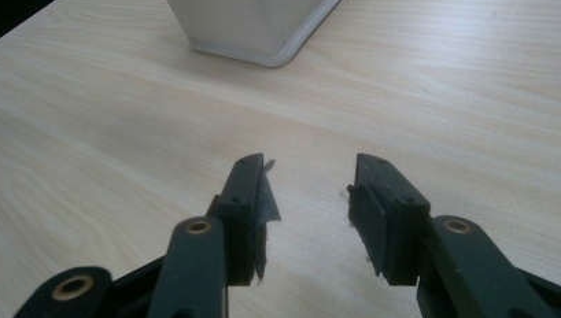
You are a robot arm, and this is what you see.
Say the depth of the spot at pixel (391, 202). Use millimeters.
72 millimeters from the camera.
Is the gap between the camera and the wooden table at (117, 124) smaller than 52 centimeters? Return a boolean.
True
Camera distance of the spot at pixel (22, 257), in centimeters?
Estimated at 18.2 centimeters.
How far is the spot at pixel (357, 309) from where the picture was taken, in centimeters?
12.2 centimeters, roughly.
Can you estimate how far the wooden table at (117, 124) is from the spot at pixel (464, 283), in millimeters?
Estimated: 249 millimeters.
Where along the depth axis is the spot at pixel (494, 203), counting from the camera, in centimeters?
I'd estimate 13.2 centimeters.
